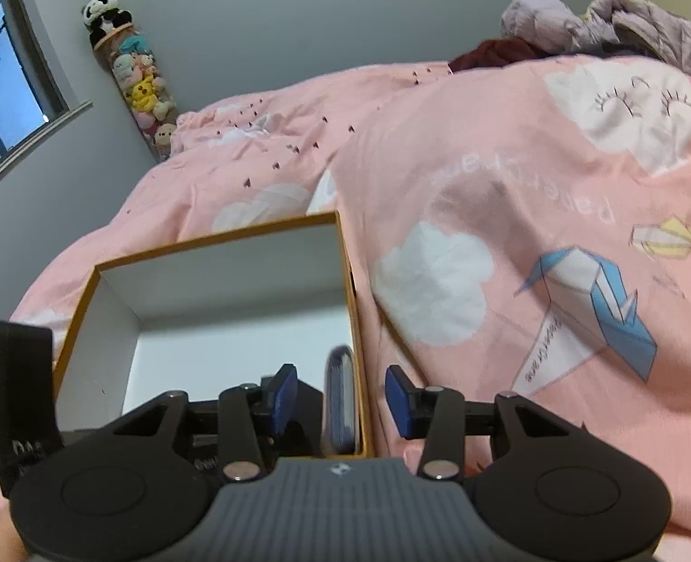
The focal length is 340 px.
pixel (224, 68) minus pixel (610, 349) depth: 145.4 cm
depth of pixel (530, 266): 20.6 cm
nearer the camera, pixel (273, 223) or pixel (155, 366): pixel (273, 223)
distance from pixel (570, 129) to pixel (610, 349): 21.7 cm
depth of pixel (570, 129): 25.2 cm
